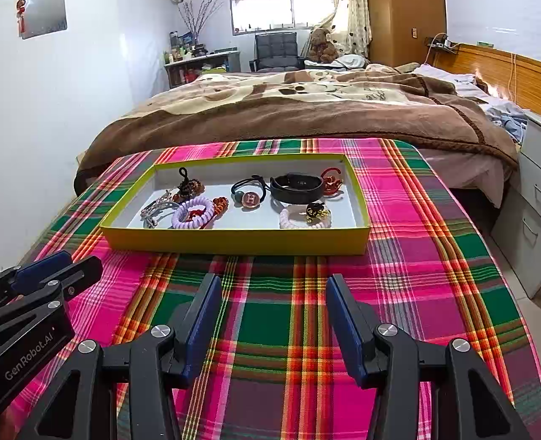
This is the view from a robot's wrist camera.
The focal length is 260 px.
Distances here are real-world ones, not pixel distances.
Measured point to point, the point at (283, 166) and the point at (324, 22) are 2775 mm apart.
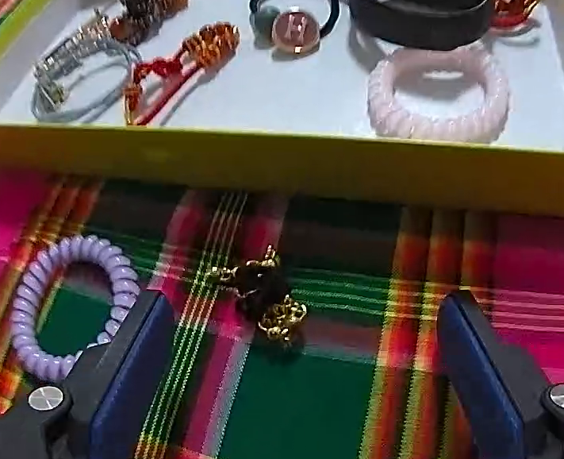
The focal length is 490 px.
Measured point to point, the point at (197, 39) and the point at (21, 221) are 112 mm apart.
